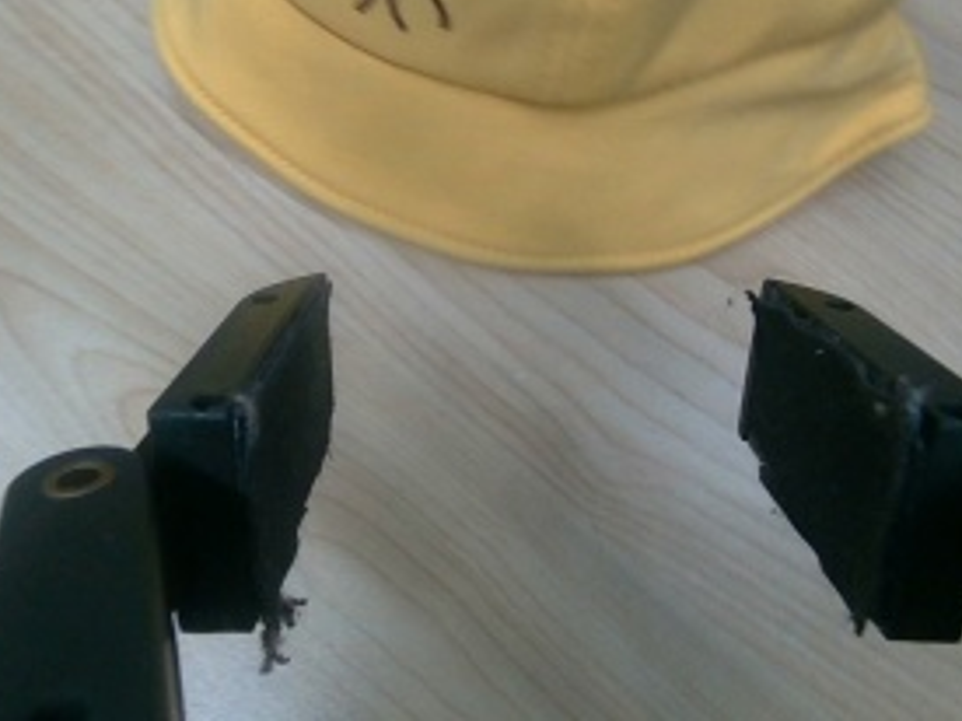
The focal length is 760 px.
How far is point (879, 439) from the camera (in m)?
0.073
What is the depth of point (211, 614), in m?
0.073
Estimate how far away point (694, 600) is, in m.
0.172
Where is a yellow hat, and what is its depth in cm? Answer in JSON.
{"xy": [561, 71], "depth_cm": 15.5}
